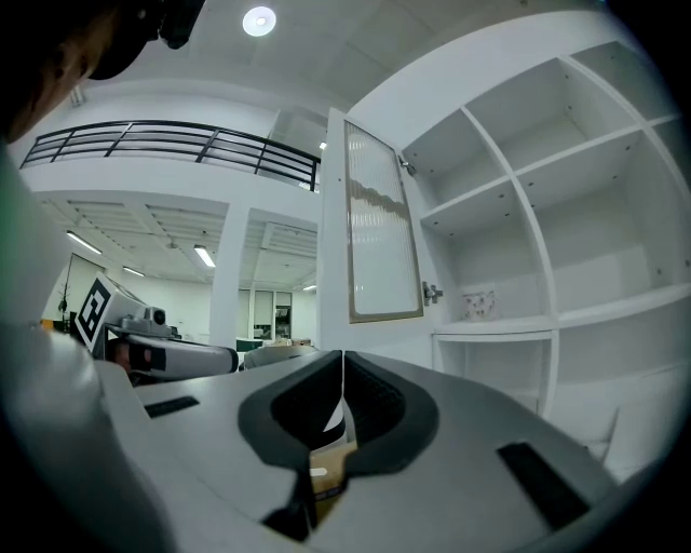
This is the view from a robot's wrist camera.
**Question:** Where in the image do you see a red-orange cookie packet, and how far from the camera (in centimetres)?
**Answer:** can't see any red-orange cookie packet

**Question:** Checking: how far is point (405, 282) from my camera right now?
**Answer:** 34.7 cm

